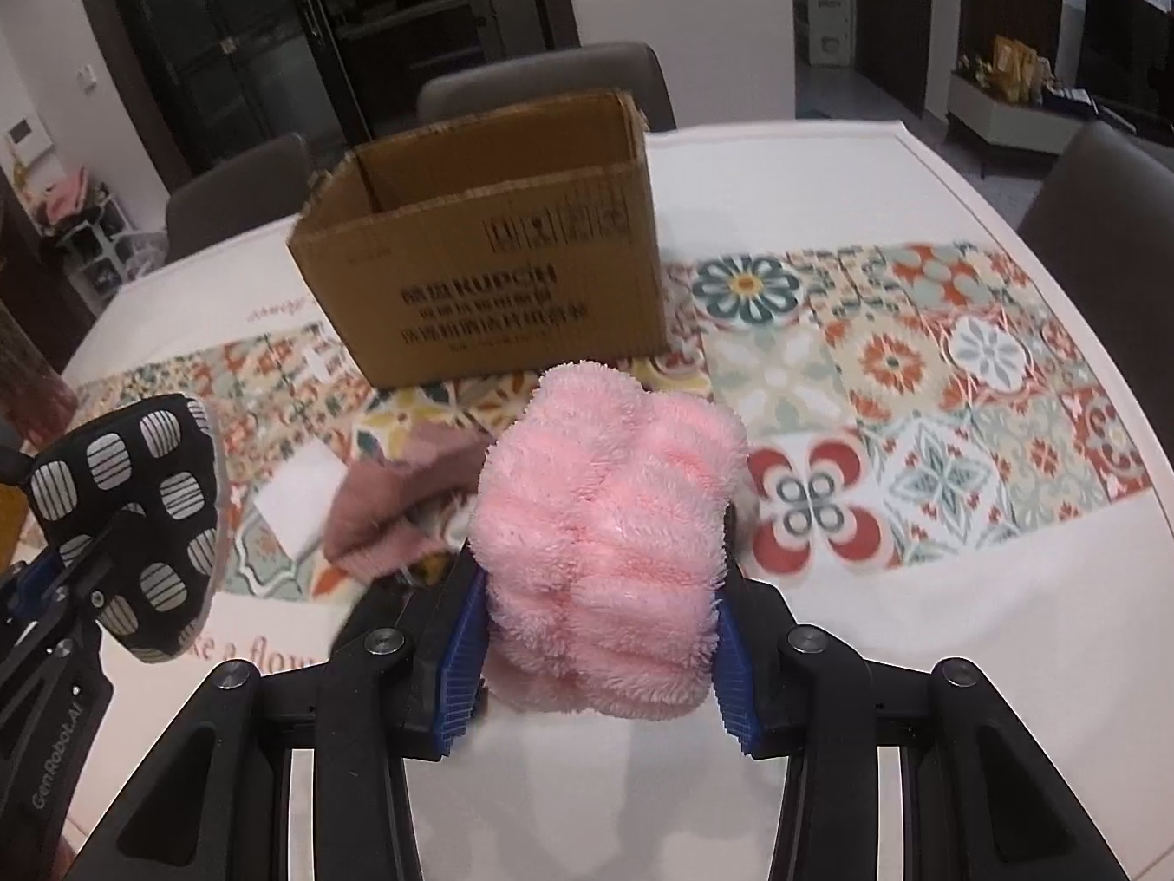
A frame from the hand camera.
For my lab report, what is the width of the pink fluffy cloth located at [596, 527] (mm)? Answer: 49 millimeters.
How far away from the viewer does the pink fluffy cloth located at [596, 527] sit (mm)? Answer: 97 millimeters.
